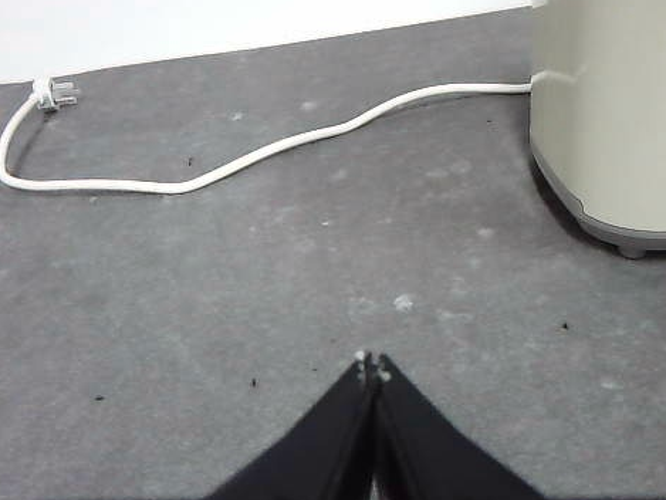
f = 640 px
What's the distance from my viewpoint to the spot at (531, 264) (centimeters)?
33 cm.

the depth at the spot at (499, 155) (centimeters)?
44 cm.

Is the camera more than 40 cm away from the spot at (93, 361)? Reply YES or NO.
NO.

